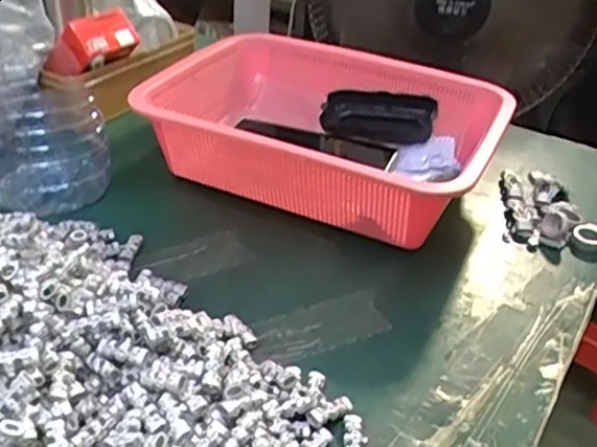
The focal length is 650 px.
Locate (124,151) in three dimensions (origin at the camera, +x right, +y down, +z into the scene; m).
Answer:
(-0.174, -0.072, 0.654)

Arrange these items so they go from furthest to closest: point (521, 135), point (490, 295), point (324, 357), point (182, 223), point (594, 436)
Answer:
point (594, 436) > point (521, 135) > point (182, 223) > point (490, 295) > point (324, 357)

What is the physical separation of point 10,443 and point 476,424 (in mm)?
259

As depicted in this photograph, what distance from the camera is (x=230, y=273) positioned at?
501 mm

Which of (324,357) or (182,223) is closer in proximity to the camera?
(324,357)

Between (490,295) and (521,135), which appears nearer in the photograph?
(490,295)

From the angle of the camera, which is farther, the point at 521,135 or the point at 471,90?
the point at 521,135

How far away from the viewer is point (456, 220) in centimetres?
57.0

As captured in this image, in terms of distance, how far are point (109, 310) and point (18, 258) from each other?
7.9 centimetres

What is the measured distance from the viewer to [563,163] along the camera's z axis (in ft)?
2.18

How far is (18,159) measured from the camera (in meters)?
0.53

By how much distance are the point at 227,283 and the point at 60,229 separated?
14.2 centimetres

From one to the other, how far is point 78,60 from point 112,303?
332mm

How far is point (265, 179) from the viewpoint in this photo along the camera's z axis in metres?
0.53

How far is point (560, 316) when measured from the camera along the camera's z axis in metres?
0.48

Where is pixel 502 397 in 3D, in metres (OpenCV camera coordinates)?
(0.128, 0.109, 0.409)

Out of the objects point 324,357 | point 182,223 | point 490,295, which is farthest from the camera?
point 182,223

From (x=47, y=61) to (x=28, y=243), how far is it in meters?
0.28

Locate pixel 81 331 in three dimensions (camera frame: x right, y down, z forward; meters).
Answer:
(-0.126, 0.063, 0.378)

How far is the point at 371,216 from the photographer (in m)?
0.50

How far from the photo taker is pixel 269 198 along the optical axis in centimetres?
55.4

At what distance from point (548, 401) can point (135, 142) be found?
1.489 feet

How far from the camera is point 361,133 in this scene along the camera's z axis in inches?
24.66
